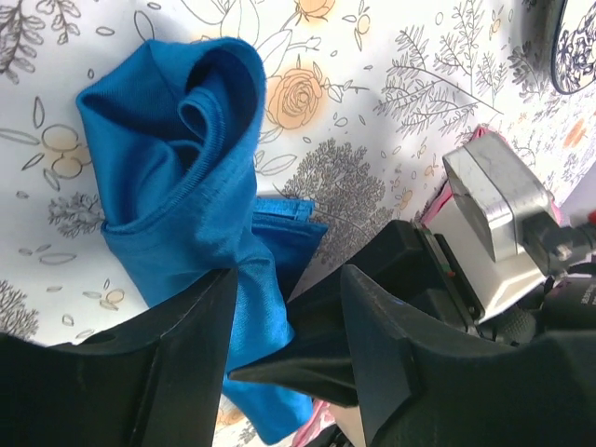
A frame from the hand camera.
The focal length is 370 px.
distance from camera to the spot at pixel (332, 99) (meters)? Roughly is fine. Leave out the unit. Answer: 0.17
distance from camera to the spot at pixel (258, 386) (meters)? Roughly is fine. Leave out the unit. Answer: 0.22
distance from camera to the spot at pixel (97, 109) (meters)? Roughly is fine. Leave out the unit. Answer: 0.11
